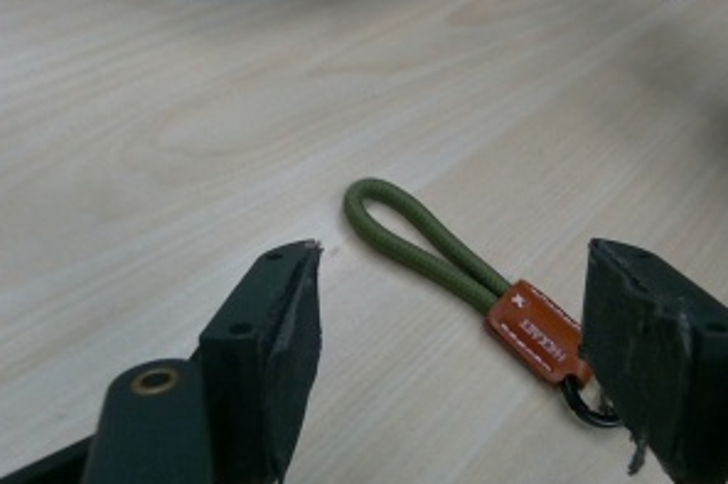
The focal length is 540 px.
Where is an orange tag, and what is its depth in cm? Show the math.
Pixel: (527, 320)
Edge pixels: (503, 295), (588, 380)
Apparent size = √((588 - 503)² + (380 - 295)²) = 120 px
Actual size ≈ 4.0 cm
Distance from the camera = focal length · actual size / apparent size = 540 · 4.0 / 120 = 18.0 cm
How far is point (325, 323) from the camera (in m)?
0.172
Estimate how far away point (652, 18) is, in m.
0.329
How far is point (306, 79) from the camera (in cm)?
22.3
